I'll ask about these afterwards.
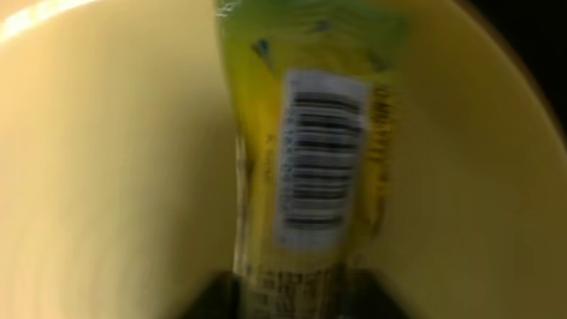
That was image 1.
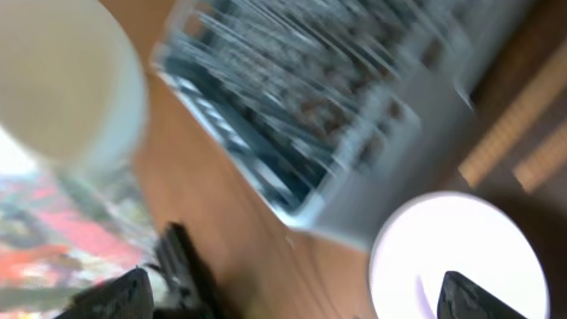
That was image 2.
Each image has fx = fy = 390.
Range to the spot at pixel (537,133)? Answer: 11.6 inches
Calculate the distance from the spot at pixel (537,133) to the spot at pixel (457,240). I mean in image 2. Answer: 4.0 inches
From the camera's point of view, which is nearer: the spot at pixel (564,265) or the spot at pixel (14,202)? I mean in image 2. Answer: The spot at pixel (564,265)
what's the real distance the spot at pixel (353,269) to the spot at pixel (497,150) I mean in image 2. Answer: 6.7 inches
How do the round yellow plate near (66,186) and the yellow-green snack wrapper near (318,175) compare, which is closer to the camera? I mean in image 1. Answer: The yellow-green snack wrapper
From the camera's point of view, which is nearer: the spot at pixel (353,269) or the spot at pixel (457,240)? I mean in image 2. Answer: The spot at pixel (457,240)
